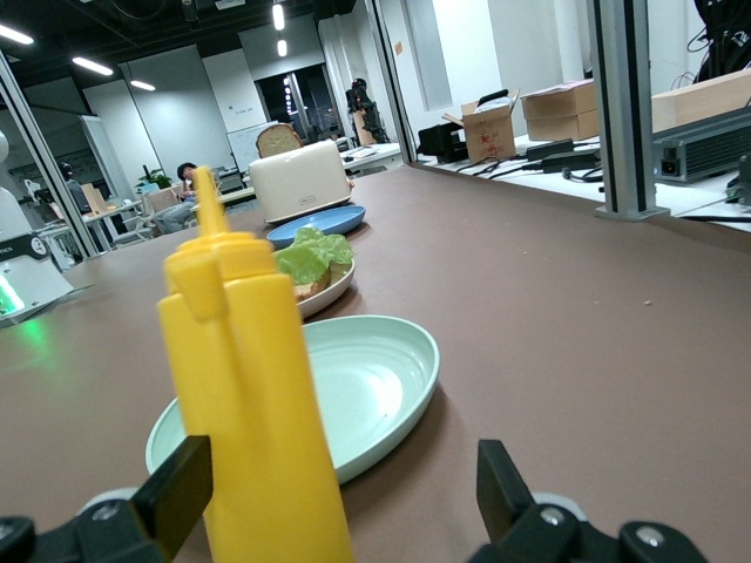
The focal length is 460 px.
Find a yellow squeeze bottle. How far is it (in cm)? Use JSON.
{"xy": [230, 317], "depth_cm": 14.8}
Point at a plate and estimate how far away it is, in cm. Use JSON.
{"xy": [343, 225], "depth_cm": 81.2}
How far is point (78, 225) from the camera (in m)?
1.473
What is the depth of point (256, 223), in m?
1.243
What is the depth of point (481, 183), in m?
0.963
